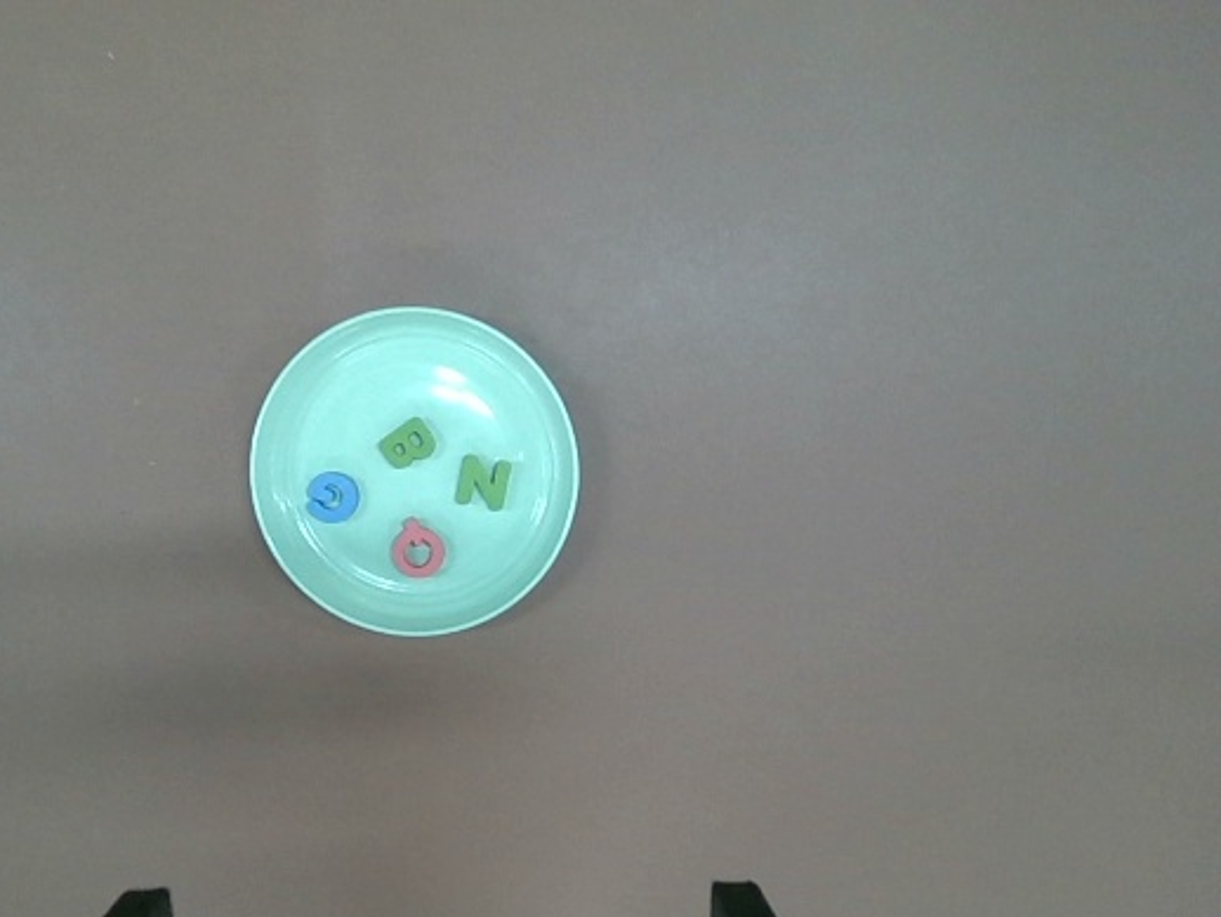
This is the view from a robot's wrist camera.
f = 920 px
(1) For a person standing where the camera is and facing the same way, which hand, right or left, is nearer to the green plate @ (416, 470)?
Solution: Left
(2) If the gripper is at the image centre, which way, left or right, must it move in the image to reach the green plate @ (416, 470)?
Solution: Left
